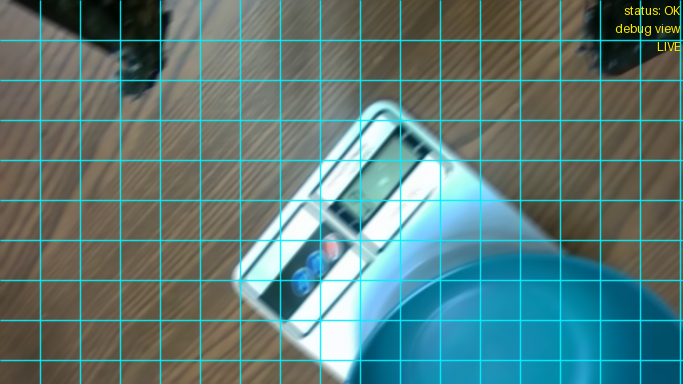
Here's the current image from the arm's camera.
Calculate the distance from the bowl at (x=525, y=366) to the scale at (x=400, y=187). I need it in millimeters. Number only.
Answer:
128
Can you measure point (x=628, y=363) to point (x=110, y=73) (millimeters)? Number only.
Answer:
348
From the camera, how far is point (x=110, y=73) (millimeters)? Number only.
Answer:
293
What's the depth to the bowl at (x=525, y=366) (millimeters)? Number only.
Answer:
250
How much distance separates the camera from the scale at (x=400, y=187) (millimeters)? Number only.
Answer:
264
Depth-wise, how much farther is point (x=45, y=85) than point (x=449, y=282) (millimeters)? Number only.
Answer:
56
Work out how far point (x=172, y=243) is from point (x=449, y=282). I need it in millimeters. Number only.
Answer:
182
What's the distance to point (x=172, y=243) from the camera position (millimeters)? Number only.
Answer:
304
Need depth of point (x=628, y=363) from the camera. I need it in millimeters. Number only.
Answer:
224
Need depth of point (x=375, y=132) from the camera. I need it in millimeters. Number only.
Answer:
265
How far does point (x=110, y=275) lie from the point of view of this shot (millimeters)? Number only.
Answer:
312
